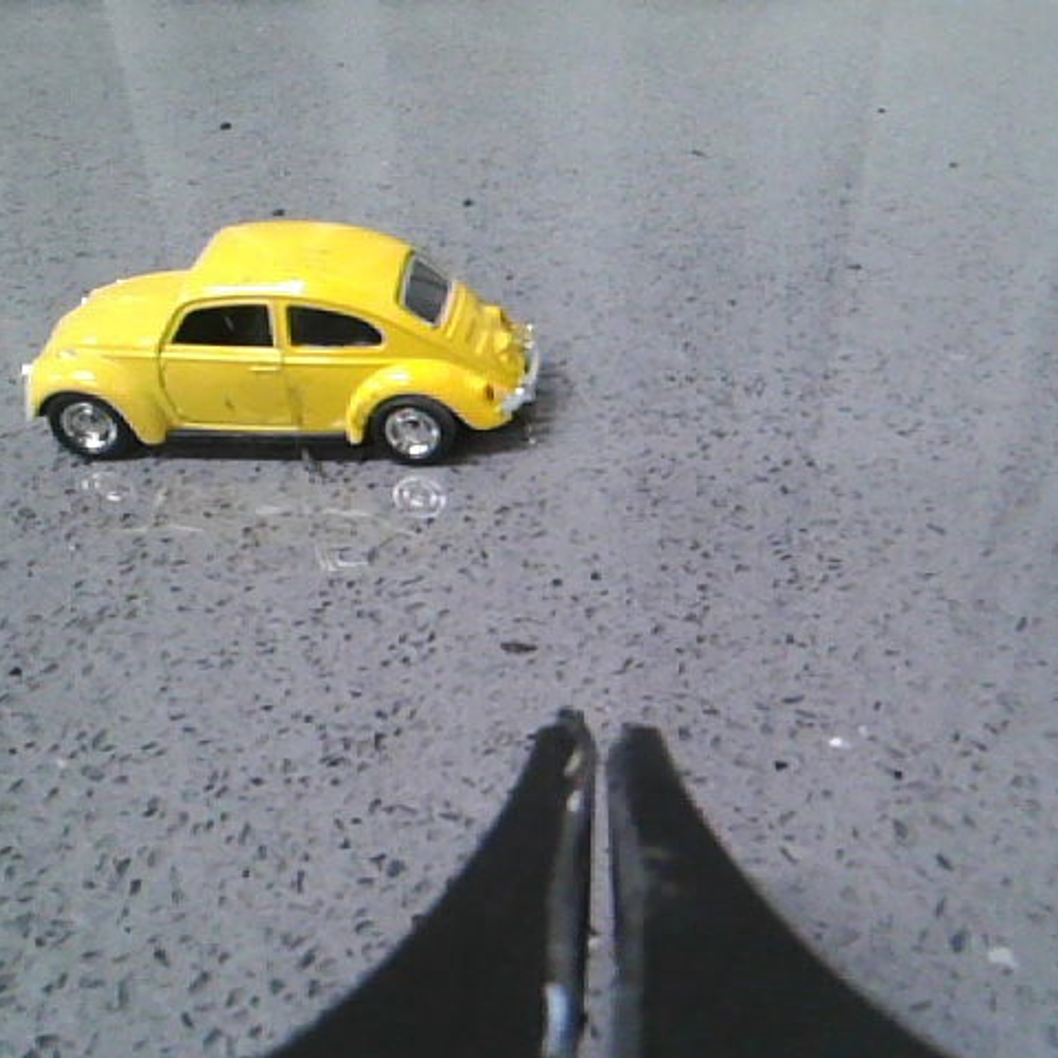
The length of the yellow beetle is what? Give it in metres. Leave out the unit.
0.106
What's the grasp width for the yellow beetle? Give it in metres. Leave out the unit.
0.049
Say the depth of the yellow beetle. Give it in metres. Leave out the unit.
0.224
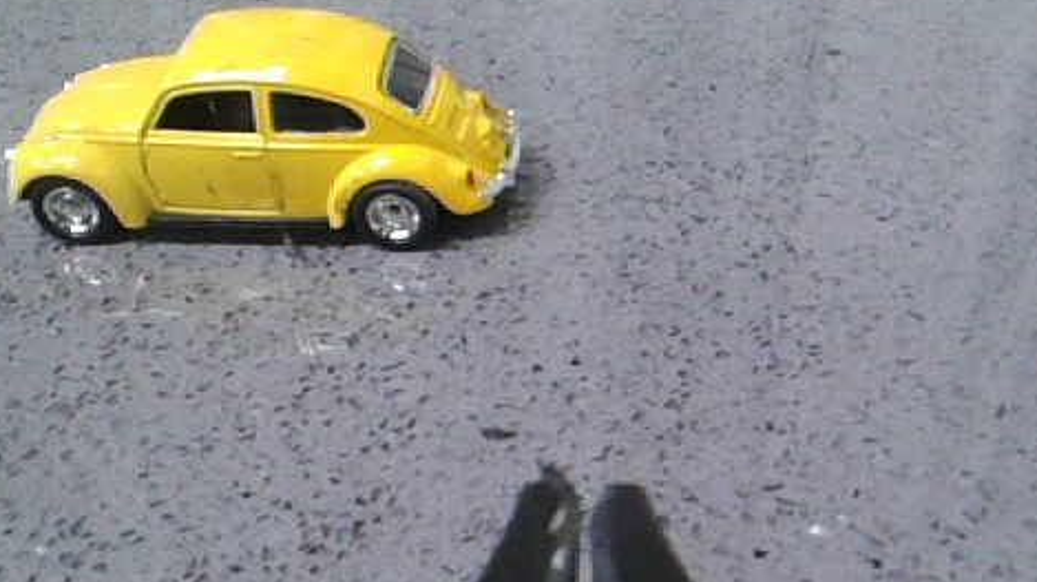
The length of the whole beetle is what? Give it in metres. Leave out the unit.
0.107
What's the grasp width for the whole beetle? Give it in metres. Leave out the unit.
0.048
Say the depth of the whole beetle. Give it in metres. Leave out the unit.
0.228
